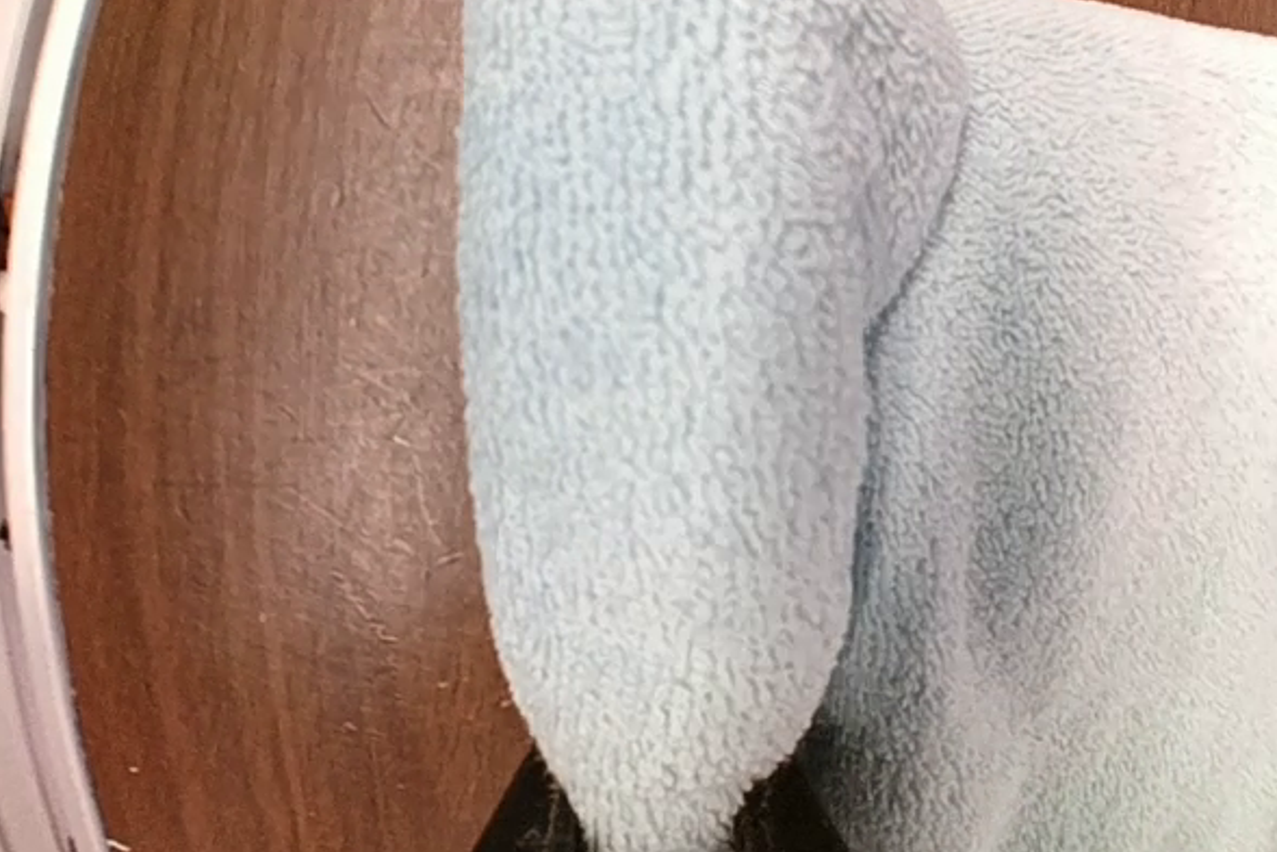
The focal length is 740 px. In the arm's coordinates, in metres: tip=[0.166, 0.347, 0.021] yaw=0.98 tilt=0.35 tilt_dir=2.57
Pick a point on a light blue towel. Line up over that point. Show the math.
Light blue towel: at (894, 293)
Where the gripper would land: (660, 701)
Error right in the image ≈ 0.031 m
Error up in the image ≈ 0.060 m
Image right, in the arm's axes = (cos(yaw), sin(yaw)) = (cos(0.98), sin(0.98)) = (0.557, 0.830)
Image up, in the arm's axes = (-sin(yaw), cos(yaw)) = (-0.830, 0.557)
Move = error right × image right + error up × image up = 0.031 × (0.557, 0.830) + 0.060 × (-0.830, 0.557) = (-0.033, 0.059) m
New position = tip + move = (0.166, 0.347) + (-0.033, 0.059) = (0.133, 0.406) m
Distance to move = √((-0.033)² + 0.059²) = 0.068 m
Lined up before the move (within 0.02 m)? 0.068 ≥ 0.02, so no
